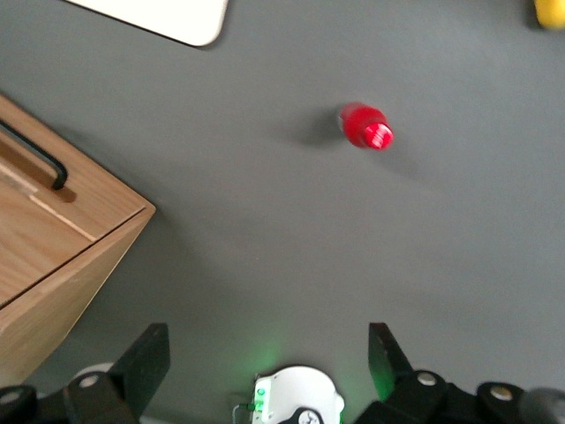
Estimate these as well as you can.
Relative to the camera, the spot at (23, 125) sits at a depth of 49.2 cm.
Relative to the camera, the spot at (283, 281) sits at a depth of 62.9 cm.
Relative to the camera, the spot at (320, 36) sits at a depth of 48.5 cm.
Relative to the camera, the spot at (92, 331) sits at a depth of 68.7 cm.
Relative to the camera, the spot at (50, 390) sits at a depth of 75.0 cm.
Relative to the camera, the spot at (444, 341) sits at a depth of 66.6 cm.
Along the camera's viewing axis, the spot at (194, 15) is 47.9 cm out.
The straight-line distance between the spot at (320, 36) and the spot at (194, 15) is 18.2 cm.
